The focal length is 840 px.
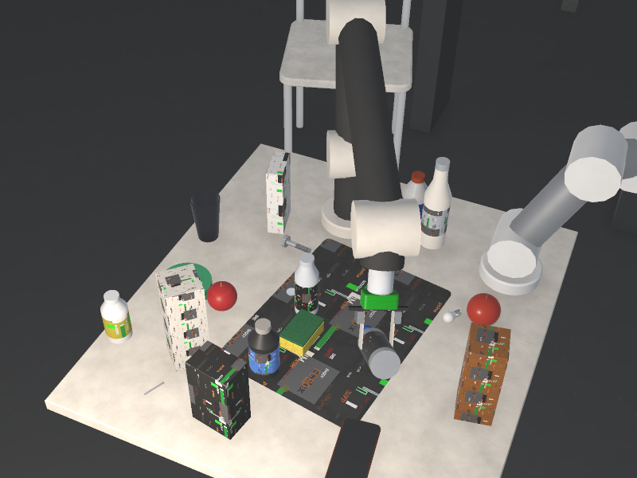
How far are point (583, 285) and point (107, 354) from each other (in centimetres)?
164.7

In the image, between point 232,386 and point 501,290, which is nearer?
point 232,386

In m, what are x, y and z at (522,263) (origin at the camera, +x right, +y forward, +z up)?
(0.430, 1.769, -0.051)

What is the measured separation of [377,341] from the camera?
1.555 meters

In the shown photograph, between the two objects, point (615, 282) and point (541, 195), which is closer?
point (541, 195)

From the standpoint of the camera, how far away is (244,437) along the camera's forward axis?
154.9 cm

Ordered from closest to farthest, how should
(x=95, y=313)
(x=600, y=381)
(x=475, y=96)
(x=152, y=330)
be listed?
(x=152, y=330) → (x=600, y=381) → (x=95, y=313) → (x=475, y=96)

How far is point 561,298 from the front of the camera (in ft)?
8.788

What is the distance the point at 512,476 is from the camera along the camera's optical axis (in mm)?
2196

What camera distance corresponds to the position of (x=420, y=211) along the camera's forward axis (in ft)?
6.325

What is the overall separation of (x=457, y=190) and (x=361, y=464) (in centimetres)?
173.5

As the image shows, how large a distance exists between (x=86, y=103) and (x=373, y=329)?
88.36 inches

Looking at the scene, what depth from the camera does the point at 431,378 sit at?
1659mm

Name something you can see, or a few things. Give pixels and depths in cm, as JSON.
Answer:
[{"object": "box", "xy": [219, 389], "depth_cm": 145.6}]

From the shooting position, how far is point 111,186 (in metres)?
3.058

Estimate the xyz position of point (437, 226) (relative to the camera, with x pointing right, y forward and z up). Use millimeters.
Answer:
(267, 1888, 28)

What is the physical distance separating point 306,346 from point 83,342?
3.521 feet

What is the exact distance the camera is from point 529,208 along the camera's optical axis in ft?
5.662
